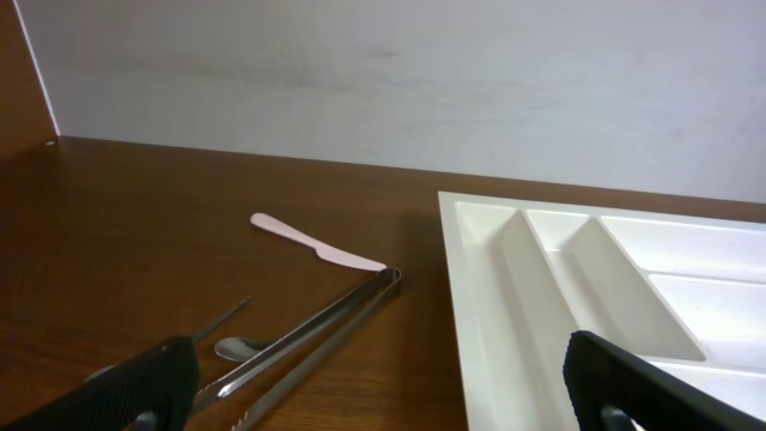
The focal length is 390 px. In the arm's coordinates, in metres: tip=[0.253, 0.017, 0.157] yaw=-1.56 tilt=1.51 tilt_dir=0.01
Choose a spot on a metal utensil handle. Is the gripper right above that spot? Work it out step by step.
Metal utensil handle: pixel (265, 405)
Going straight down, the gripper lands: below the picture
Gap right in the picture ≈ -0.064 m
Gap up in the picture ≈ 0.092 m
Picture right, in the arm's axes = (cos(yaw), sin(yaw)) = (cos(-1.56), sin(-1.56)) = (0.011, -1.000)
Picture up, in the arm's axes = (-sin(yaw), cos(yaw)) = (1.000, 0.011)
Move = gap right × picture right + gap up × picture up = -0.064 × (0.011, -1.000) + 0.092 × (1.000, 0.011) = (0.091, 0.065) m
New position = tip + move = (0.253, 0.017) + (0.091, 0.065) = (0.344, 0.082) m
Length of the move = √(0.091² + 0.065²) = 0.112 m
Lined up (within 0.02 m)? 0.112 ≥ 0.02, so no
